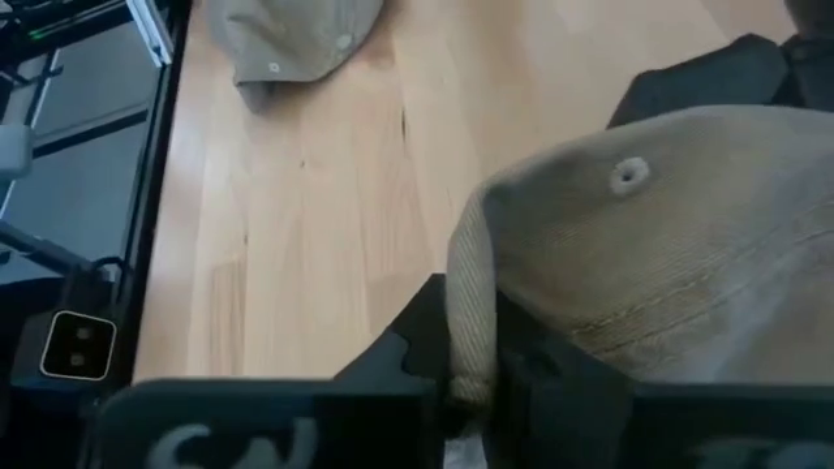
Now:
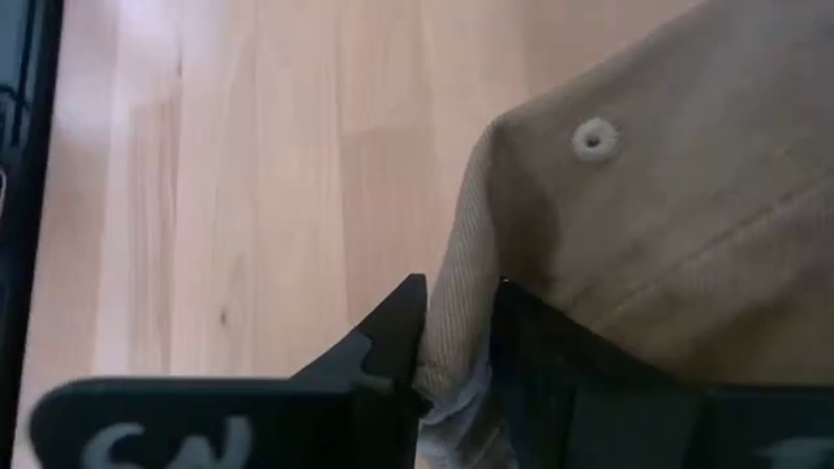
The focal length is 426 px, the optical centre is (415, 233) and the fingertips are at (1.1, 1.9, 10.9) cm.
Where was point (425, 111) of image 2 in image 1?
[427, 261]
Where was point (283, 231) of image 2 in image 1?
[327, 354]
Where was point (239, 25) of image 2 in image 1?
[289, 205]
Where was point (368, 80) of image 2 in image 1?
[384, 241]
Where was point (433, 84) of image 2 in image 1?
[431, 241]
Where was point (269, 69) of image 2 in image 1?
[312, 236]
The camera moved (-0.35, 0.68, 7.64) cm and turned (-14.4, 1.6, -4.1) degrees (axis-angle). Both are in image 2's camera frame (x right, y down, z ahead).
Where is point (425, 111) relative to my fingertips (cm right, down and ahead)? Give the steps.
Match in image 1: (427, 261)
Lens distortion: small
Without the rotation = (427, 261) rotated by (14.4, -1.6, 4.1) degrees = (417, 153)
Disparity in y = 153 - 111 = 42 px
Pixels from centre = 153 - 233 = -80 px
Depth = (focal length * move down - pixels from centre * move ahead) / disparity = (426 * 0.68 - (-80) * 7.64) / 42 = (289.68 - (-611.2)) / 42 = 900.88 / 42 = 21.4 cm
Right of the camera = (x - centre x) * depth / focal length = (425 - 415) * 21.4 / 426 = 0.5 cm
Down from the camera = (y - centre y) * depth / focal length = (111 - 233) * 21.4 / 426 = -6.1 cm
Offset = (right, down, depth) - fingertips = (0.5, -6.1, 21.4) - (1.1, 1.9, 10.9) = (-0.6, -8.0, 10.5) cm
Between the fingers? no
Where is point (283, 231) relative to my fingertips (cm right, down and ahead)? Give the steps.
Match in image 1: (327, 354)
Lens distortion: small
Without the rotation = (327, 354) rotated by (14.4, -1.6, 4.1) degrees = (313, 238)
Disparity in x = 313 - 283 = 30 px
Pixels from centre = 313 - 415 = -102 px
Depth = (focal length * move right - pixels from centre * move ahead) / disparity = (426 * (-0.35) - (-102) * 7.64) / 30 = (-149.1 - (-779.28)) / 30 = 630.18 / 30 = 21.0 cm
Right of the camera = (x - centre x) * depth / focal length = (283 - 415) * 21.0 / 426 = -6.5 cm
Down from the camera = (y - centre y) * depth / focal length = (231 - 233) * 21.0 / 426 = -0.1 cm
Offset = (right, down, depth) - fingertips = (-6.5, -0.1, 21.0) - (1.1, 1.9, 10.9) = (-7.6, -2.0, 10.1) cm
Between the fingers? no
